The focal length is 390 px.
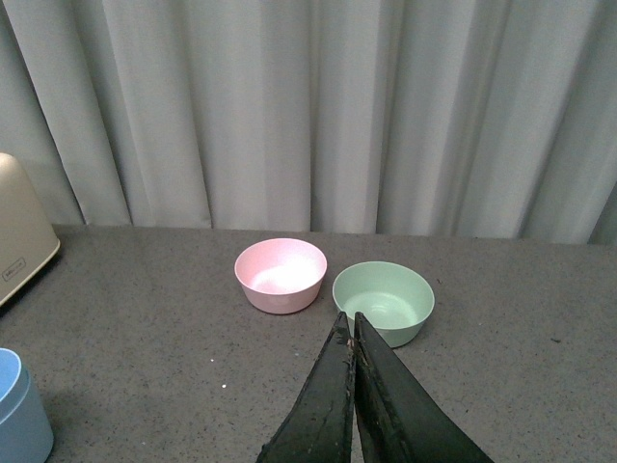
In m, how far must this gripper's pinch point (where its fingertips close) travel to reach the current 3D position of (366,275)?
0.413

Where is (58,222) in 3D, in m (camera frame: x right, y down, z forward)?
(-0.449, -0.025, 0.681)

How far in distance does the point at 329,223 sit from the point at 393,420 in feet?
2.034

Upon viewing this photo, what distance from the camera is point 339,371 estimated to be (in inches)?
3.00

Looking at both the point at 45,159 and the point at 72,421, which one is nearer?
the point at 72,421

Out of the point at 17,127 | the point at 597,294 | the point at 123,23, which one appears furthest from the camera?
the point at 17,127

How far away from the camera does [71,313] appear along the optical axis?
0.493 meters

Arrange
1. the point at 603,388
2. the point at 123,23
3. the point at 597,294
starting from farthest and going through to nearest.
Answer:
1. the point at 597,294
2. the point at 123,23
3. the point at 603,388

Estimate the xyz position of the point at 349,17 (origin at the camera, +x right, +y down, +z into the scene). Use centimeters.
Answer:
(5.2, -28.3, 49.5)

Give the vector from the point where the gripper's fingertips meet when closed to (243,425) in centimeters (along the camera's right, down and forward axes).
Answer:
(-7.0, 15.8, 26.3)

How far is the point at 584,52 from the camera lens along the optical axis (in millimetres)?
503

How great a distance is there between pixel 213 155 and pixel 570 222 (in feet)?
1.987

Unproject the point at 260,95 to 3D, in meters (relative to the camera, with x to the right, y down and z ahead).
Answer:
(-0.067, -0.197, 0.533)

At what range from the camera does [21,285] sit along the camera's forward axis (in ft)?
1.689

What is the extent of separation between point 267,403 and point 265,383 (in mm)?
25

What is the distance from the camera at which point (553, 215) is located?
660 mm

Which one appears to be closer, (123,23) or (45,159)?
(123,23)

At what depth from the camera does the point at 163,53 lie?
0.508m

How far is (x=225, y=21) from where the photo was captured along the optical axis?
497 millimetres

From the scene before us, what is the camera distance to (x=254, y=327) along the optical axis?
47.1cm

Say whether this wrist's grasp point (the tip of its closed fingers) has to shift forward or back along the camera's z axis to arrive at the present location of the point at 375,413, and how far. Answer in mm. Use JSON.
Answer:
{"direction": "back", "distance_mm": 27}

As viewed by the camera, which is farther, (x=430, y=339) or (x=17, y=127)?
(x=17, y=127)

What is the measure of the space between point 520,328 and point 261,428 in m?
0.332

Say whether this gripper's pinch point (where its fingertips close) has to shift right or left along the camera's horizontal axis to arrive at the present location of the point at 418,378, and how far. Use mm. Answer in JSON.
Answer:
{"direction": "right", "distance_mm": 110}

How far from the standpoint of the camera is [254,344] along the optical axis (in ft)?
1.473

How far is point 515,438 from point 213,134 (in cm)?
54.2

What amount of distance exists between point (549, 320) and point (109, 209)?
2.269ft
